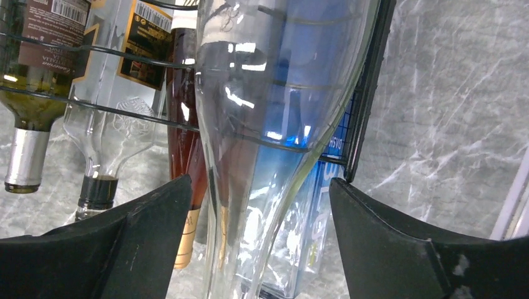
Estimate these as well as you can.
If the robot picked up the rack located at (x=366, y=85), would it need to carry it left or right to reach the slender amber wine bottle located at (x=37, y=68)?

left

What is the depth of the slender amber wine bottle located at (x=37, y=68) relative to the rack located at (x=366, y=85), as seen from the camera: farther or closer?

farther

